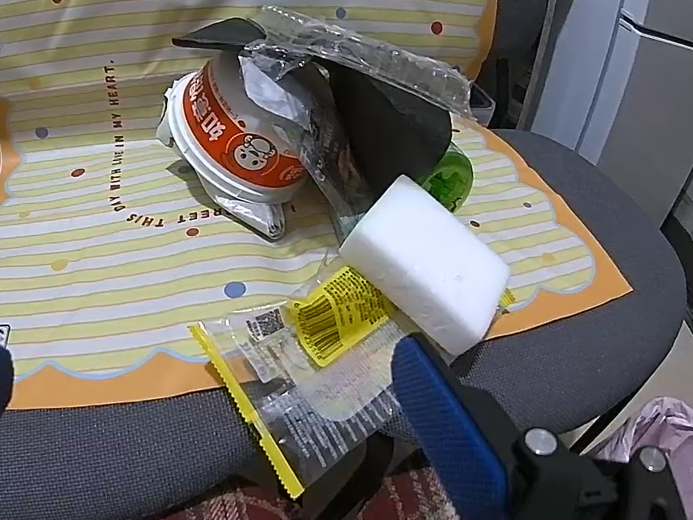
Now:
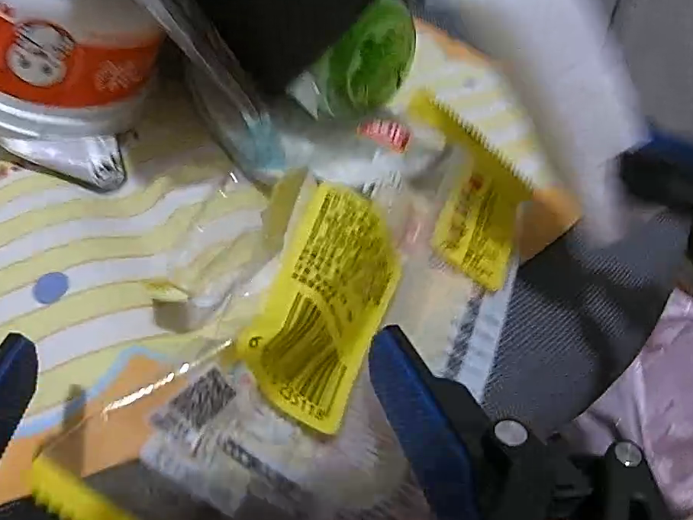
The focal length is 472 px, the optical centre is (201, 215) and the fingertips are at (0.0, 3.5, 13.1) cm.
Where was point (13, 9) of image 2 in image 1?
[244, 123]
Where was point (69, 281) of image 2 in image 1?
[246, 288]
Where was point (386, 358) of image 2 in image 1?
[413, 365]
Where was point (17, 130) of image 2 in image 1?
[226, 192]
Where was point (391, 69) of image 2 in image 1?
[450, 199]
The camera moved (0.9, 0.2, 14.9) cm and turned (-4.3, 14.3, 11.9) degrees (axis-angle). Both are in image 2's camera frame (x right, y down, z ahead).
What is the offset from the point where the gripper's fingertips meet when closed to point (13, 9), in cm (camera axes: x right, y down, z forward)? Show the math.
In image 1: (244, 123)
Lens distortion: too large to triangulate
Estimated depth: about 18.3 cm
Right of the camera: about -8.4 cm
Down from the camera: about -9.1 cm
From the fingertips = (right, down, depth) - fingertips = (-8.4, -9.1, 18.3) - (0.0, 3.5, 13.1) = (-8.4, -12.6, 5.2) cm
Would closing now pinch that exact spot? no
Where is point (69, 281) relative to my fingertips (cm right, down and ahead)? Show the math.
In image 1: (246, 288)
Lens distortion: too large to triangulate
Estimated depth: about 17.9 cm
Right of the camera: about -5.2 cm
Down from the camera: about 2.6 cm
From the fingertips = (right, down, depth) - fingertips = (-5.2, 2.6, 17.9) - (0.0, 3.5, 13.1) = (-5.2, -0.9, 4.8) cm
Would closing now pinch that exact spot? no
